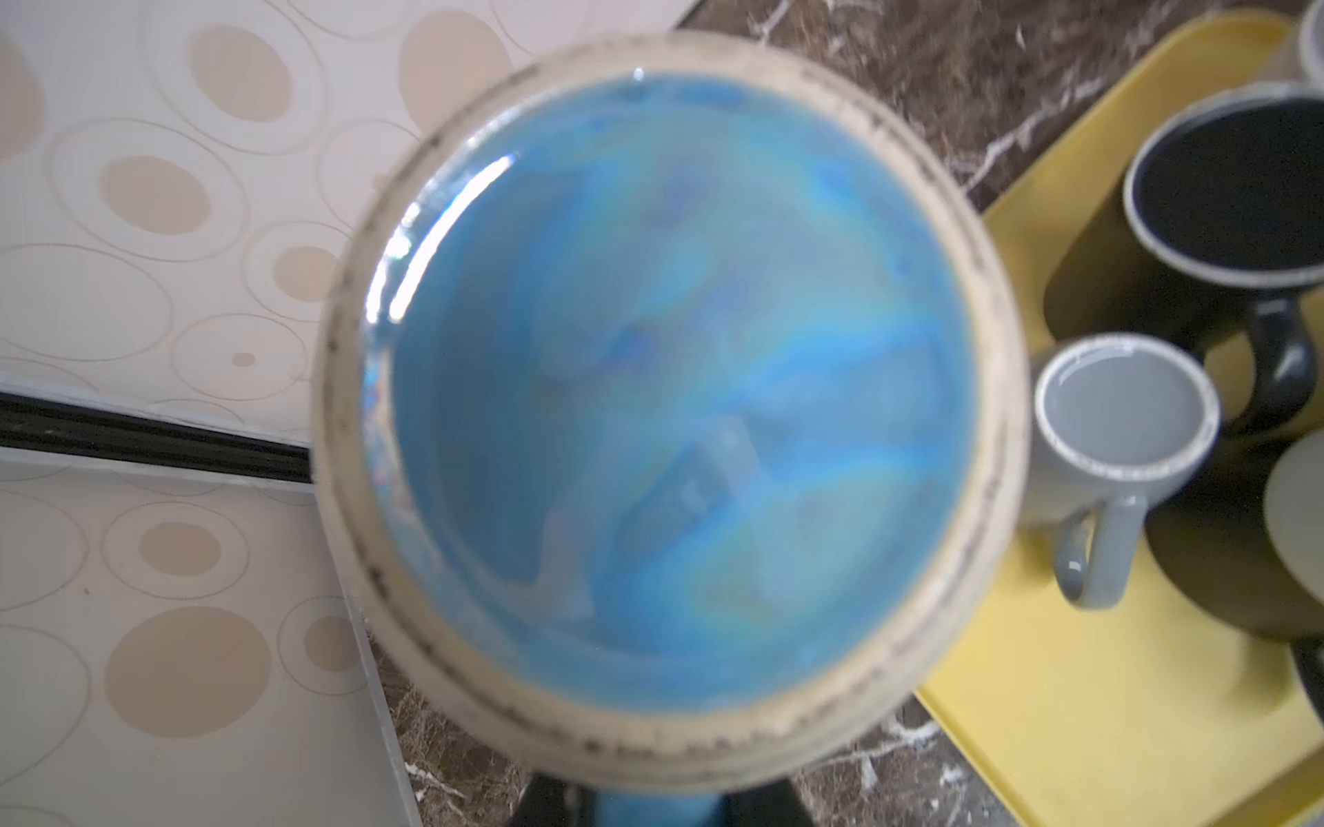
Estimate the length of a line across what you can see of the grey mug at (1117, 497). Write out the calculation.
True size ≈ 11.3 cm
Edge pixels: (1108, 607), (1131, 334)
Apparent size = √((1131 - 1108)² + (607 - 334)²) = 274 px
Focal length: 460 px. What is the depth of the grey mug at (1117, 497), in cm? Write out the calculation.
Depth = focal length · true size / apparent size = 460 · 11.3 / 274 = 19.0 cm
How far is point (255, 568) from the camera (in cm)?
46.6
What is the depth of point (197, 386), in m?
0.461
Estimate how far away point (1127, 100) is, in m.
0.282
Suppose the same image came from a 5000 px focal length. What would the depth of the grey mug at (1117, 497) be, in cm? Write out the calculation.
Depth = focal length · true size / apparent size = 5000 · 11.3 / 274 = 206.2 cm
